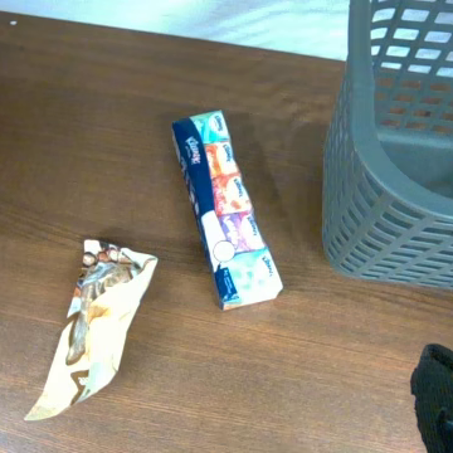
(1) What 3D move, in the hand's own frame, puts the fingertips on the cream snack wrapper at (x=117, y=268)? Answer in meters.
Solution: left by 0.109, down by 0.182 and forward by 0.338
